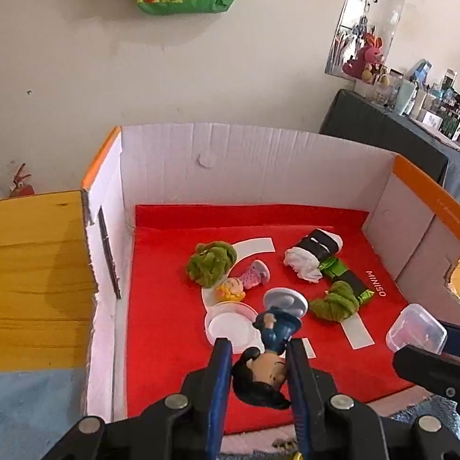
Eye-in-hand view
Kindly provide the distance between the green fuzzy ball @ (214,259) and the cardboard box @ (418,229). 195 millimetres.
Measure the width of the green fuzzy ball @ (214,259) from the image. 31 millimetres.
